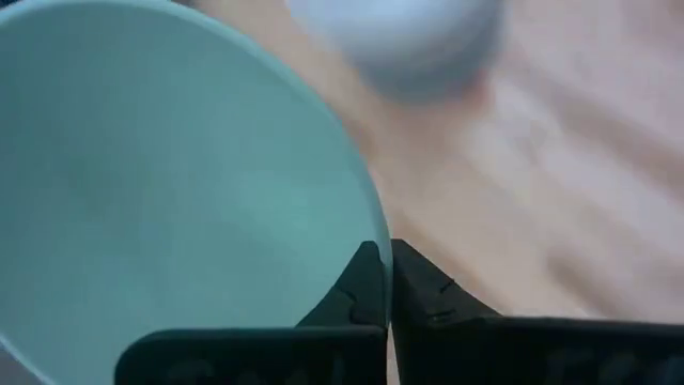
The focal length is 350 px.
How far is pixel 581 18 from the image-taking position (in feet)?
1.099

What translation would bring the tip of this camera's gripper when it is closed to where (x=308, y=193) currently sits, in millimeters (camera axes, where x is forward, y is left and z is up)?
(9, 22, 19)

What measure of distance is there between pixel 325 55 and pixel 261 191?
0.335 metres

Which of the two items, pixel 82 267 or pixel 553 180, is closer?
pixel 82 267

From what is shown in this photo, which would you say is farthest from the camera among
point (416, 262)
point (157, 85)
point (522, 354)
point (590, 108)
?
point (590, 108)

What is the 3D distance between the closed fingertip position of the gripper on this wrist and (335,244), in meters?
0.017

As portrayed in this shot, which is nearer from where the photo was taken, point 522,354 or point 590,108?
point 522,354

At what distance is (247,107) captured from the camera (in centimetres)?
11.0

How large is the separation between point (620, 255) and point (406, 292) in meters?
0.359

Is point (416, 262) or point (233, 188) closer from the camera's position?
point (416, 262)

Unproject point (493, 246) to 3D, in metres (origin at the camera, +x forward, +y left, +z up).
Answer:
(0.362, -0.159, -0.054)

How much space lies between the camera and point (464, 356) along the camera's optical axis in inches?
1.93

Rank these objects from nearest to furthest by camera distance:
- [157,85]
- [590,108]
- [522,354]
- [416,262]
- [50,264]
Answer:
[522,354] < [416,262] < [157,85] < [50,264] < [590,108]

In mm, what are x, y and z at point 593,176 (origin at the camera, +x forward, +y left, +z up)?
(334, -245, 17)

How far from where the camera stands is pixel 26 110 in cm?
11.7

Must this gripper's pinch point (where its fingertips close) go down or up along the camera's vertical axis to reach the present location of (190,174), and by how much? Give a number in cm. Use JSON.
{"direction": "up", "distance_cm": 2.6}

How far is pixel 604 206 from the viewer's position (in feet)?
1.088

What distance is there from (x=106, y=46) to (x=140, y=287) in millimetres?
96

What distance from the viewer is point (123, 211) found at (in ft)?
0.462

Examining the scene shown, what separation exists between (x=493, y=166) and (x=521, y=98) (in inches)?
2.88

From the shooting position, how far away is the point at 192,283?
14.5 cm

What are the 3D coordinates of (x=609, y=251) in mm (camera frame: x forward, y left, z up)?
(330, -258, -55)

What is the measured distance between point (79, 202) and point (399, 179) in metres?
0.306

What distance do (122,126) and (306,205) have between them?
0.237 feet

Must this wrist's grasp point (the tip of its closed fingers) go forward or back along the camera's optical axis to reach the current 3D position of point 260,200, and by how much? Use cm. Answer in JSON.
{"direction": "forward", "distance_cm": 1.9}

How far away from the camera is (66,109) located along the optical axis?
11.9 centimetres

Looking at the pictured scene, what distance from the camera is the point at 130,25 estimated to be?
10.0cm
